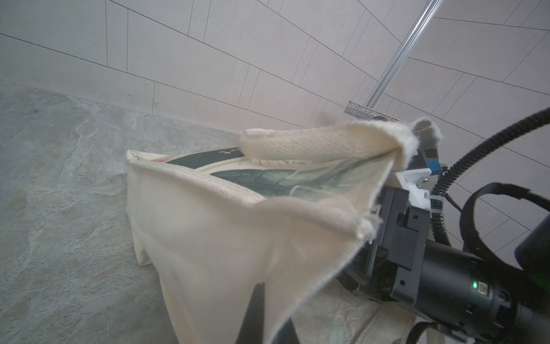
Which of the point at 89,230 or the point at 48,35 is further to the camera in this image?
the point at 48,35

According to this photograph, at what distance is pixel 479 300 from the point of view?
0.130 m

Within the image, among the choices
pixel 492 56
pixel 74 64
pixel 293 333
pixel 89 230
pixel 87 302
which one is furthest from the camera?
pixel 492 56

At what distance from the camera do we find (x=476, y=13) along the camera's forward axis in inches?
23.05

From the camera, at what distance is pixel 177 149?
423 millimetres

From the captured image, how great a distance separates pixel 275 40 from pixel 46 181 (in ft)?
1.899

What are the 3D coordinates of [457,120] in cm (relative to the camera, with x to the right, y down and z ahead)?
(60.4, -17.8, 60.7)

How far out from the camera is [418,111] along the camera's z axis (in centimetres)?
69.3

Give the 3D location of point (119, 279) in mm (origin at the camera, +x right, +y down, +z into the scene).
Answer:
(-157, 98, 201)

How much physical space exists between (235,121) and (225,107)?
0.056 metres

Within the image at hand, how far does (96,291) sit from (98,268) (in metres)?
0.024

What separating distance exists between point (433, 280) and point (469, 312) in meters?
0.027

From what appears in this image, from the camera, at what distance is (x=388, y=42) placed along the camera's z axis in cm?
71.3

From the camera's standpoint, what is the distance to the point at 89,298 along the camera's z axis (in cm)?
18.1

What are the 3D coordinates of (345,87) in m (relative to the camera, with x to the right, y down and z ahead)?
(0.307, -0.340, 0.754)

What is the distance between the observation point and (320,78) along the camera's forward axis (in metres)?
0.680

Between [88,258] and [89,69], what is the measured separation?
1.460ft

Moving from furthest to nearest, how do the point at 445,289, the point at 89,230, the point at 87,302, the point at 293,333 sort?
the point at 89,230, the point at 87,302, the point at 445,289, the point at 293,333

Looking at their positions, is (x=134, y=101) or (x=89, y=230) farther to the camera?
(x=134, y=101)

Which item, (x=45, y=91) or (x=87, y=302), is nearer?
(x=87, y=302)

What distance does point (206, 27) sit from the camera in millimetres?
477

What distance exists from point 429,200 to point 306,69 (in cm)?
60.2

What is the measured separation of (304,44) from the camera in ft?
1.944
